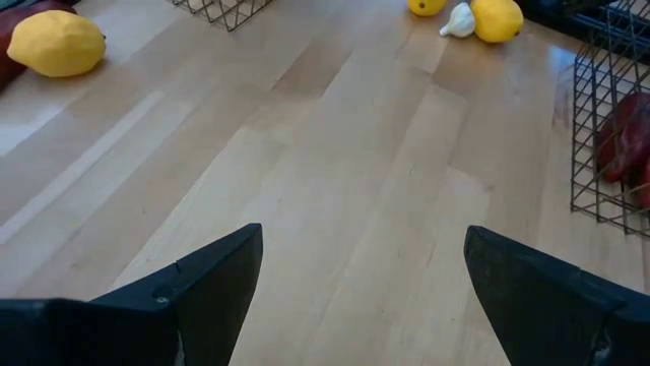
How far should the end effector advance along its axis to be level with the whitish garlic bulb? Tell me briefly. 33.8 centimeters along the approach axis.
Please tell me the depth of the yellow fruit at pixel (500, 18) as seen from the camera. Tell me briefly. 37.7 centimeters.
Which horizontal and vertical shift centers the end effector on the whitish garlic bulb? Reply in plain English. 14.6 centimeters right and 10.1 centimeters up in the end effector's frame.
Gripper needs to face the yellow fruit at pixel (500, 18). What's the shift across and up/down? Tell me briefly. You'd go 18.8 centimeters right and 10.9 centimeters up.
